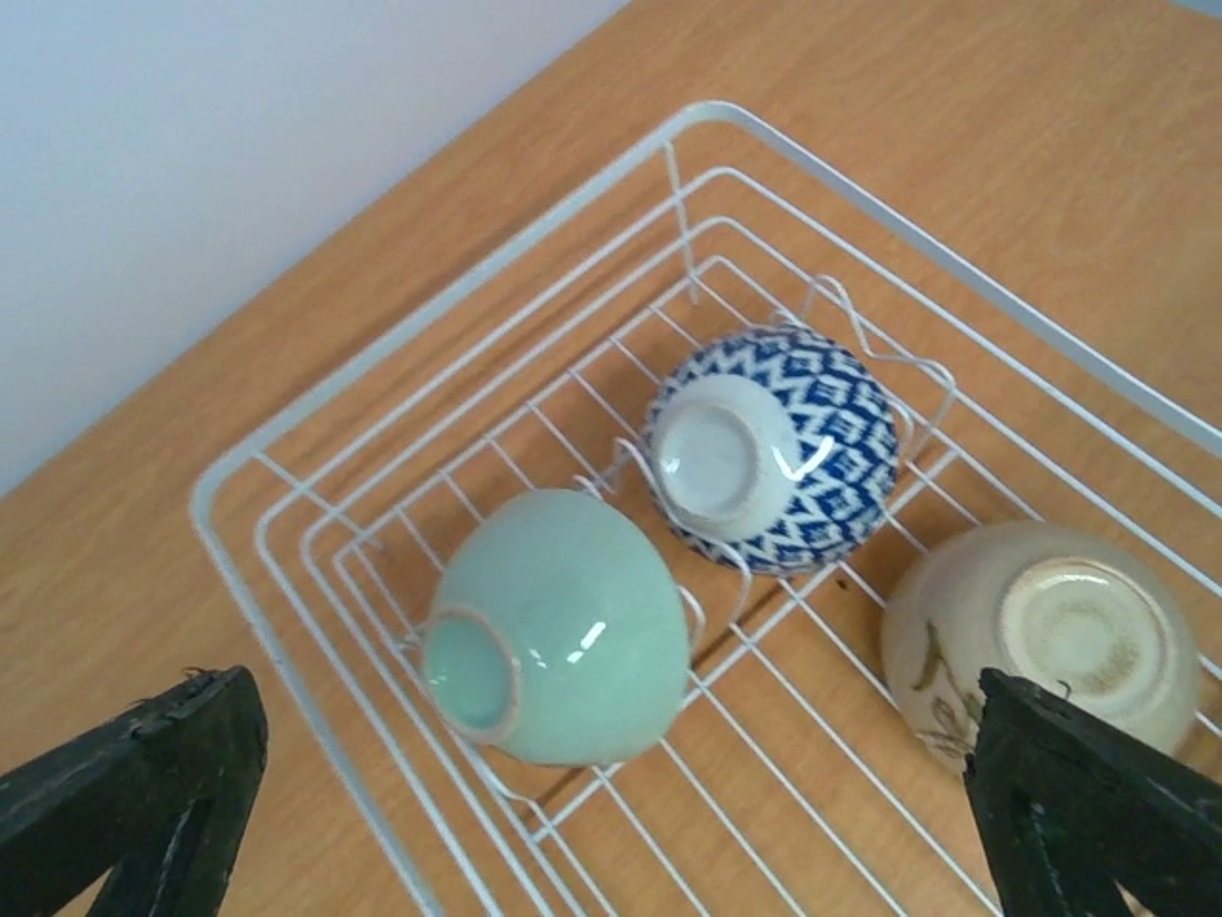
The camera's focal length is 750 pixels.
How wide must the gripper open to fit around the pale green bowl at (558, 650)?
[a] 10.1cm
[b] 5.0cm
[a] 10.1cm

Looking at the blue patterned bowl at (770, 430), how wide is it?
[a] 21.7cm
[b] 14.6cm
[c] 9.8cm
[c] 9.8cm

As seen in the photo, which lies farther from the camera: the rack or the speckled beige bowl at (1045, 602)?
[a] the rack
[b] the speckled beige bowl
[a] the rack

